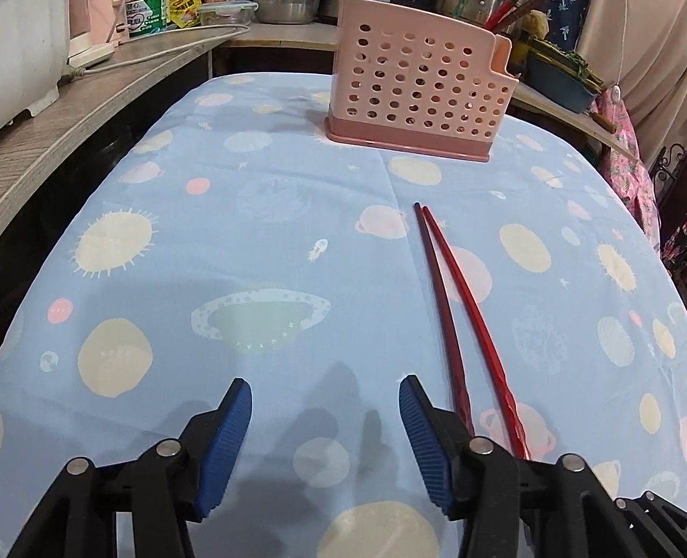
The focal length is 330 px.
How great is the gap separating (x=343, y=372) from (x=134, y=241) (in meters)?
0.17

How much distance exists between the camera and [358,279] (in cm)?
19.9

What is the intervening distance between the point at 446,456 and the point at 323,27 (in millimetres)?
935

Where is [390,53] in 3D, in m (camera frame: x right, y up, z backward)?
(0.044, 0.199, -0.239)

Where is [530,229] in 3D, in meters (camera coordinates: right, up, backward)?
(0.171, 0.046, -0.265)

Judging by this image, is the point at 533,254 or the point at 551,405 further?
the point at 533,254

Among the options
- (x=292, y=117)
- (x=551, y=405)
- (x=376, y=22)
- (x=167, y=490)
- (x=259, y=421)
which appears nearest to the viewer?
(x=167, y=490)

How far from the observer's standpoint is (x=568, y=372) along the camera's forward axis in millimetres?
176

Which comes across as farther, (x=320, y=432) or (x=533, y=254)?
(x=533, y=254)

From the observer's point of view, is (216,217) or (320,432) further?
(216,217)

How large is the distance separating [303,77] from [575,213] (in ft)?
1.40

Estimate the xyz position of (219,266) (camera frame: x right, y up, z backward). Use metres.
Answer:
(-0.075, 0.008, -0.190)

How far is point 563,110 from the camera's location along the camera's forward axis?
62.5cm

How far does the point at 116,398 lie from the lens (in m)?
0.13

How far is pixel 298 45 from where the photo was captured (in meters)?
0.52

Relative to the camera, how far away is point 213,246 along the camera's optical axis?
199 mm

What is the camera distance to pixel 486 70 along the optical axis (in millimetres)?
249

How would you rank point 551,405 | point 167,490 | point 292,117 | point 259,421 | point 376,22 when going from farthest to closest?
point 292,117 → point 376,22 → point 551,405 → point 259,421 → point 167,490

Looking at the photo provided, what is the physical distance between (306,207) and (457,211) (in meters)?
0.12

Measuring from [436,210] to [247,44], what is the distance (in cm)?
54.3

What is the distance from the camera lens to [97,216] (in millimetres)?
203

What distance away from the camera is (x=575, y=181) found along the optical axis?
37.1 centimetres

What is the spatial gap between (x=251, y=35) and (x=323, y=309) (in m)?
0.66
